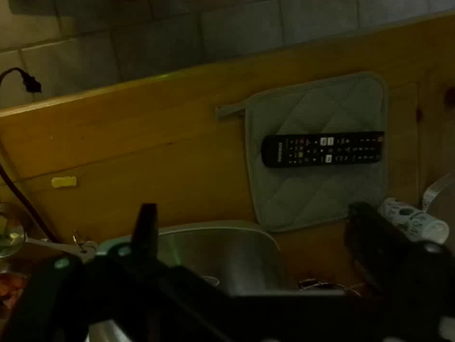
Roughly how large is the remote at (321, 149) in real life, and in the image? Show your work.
True span: about 17.3 cm
Edge pixels: (261, 152), (382, 147)
Span in the image = sqrt((382 - 261)^2 + (152 - 147)^2) = 121 px
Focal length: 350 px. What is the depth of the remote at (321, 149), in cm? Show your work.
Depth = focal length * true span / span in the image = 350 * 17.3 / 121 = 50.0 cm
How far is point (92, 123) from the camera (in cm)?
43.4
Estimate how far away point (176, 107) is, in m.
0.448
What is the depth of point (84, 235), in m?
0.471
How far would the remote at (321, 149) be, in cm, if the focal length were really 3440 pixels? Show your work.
Depth = focal length * true span / span in the image = 3440 * 17.3 / 121 = 491.8 cm
